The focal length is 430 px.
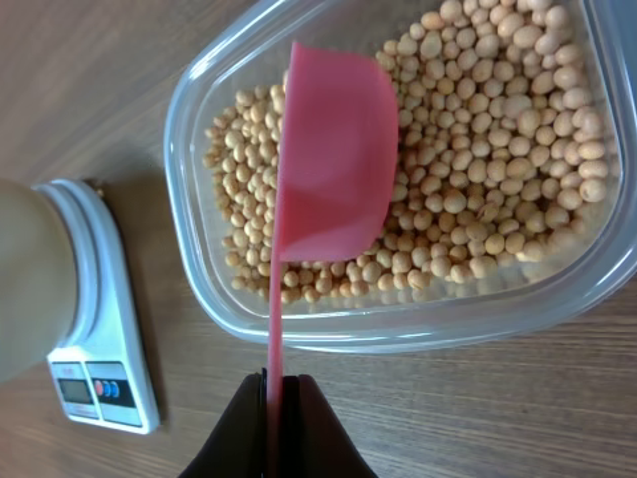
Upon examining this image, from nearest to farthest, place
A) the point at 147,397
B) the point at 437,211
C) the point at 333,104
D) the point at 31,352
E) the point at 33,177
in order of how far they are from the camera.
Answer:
the point at 333,104
the point at 437,211
the point at 31,352
the point at 147,397
the point at 33,177

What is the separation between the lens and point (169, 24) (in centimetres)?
28.2

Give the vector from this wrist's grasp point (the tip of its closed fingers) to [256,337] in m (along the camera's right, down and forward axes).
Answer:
(-0.015, 0.003, 0.067)

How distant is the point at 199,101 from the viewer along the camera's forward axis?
6.67 inches

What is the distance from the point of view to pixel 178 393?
1.028 feet

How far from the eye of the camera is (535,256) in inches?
5.36

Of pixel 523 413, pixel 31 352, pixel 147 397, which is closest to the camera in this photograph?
pixel 523 413

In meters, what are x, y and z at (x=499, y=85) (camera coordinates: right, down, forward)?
(0.058, -0.049, 0.143)

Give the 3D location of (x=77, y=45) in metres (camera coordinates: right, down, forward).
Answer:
(-0.211, -0.169, 0.356)

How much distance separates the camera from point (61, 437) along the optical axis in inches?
17.72

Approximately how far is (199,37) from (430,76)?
0.576 feet

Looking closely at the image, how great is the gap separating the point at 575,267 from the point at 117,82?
1.099 feet

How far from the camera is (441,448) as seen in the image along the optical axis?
7.88 inches

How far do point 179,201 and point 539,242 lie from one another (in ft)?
0.437

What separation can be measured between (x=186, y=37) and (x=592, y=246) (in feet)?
0.860

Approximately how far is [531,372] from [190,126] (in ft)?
0.551

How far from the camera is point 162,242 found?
0.308 metres

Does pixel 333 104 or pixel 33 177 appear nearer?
pixel 333 104

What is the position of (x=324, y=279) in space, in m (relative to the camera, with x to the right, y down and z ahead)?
(0.002, 0.015, 0.158)

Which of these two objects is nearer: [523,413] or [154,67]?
[523,413]

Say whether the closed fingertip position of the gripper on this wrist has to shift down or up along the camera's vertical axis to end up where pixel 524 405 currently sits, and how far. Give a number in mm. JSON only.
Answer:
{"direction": "down", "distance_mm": 32}

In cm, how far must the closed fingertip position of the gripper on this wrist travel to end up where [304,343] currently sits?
5.8

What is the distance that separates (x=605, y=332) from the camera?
0.161 m

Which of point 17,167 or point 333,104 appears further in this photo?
point 17,167

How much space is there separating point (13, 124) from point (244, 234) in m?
0.440

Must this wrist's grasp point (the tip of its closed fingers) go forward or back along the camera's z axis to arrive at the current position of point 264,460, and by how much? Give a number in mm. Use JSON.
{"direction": "back", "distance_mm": 25}

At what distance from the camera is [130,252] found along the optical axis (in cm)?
33.4
